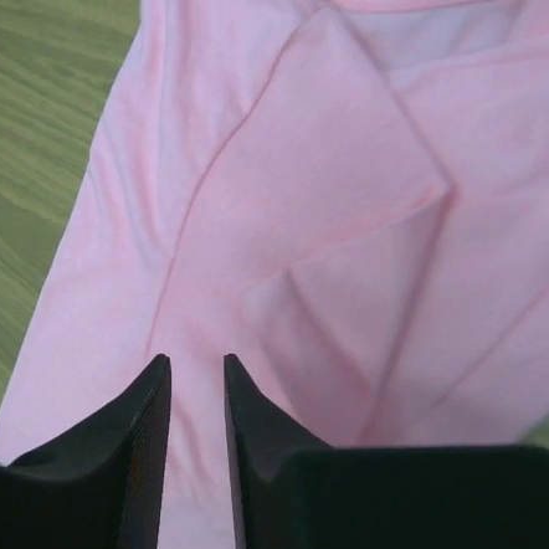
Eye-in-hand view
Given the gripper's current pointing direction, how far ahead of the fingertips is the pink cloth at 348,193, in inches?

The pink cloth at 348,193: 3.1 inches.

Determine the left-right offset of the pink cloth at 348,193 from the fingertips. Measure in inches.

Maybe 2.4 inches to the right.

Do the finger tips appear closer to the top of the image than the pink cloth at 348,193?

No.

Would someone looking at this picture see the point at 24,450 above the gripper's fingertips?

No.

